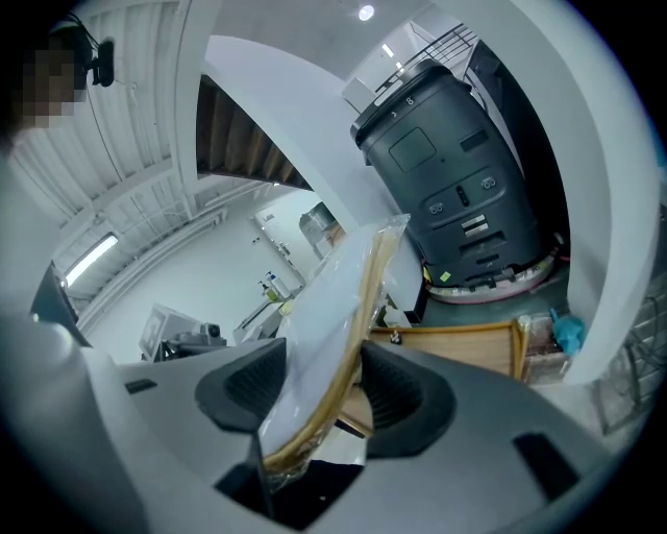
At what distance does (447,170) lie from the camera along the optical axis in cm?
44.7

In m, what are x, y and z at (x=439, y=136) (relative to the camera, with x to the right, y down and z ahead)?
(0.406, -0.471, 0.396)

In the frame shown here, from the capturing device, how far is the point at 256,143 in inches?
60.70

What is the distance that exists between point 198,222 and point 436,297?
3.413 meters

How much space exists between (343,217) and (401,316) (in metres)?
0.563

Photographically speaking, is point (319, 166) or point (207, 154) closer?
point (319, 166)

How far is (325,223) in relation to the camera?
1951 millimetres

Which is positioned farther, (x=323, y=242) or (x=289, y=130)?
(x=323, y=242)

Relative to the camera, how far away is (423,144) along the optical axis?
445 mm

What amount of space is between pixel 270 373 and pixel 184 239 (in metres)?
3.473

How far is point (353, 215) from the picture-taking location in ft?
2.300

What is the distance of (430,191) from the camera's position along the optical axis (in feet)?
1.738

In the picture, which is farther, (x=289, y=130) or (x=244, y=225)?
(x=244, y=225)

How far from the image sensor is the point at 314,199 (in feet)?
13.736

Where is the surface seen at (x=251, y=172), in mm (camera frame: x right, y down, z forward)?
(-1091, -1382, 1979)

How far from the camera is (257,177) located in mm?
2076

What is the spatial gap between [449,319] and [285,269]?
3.126m
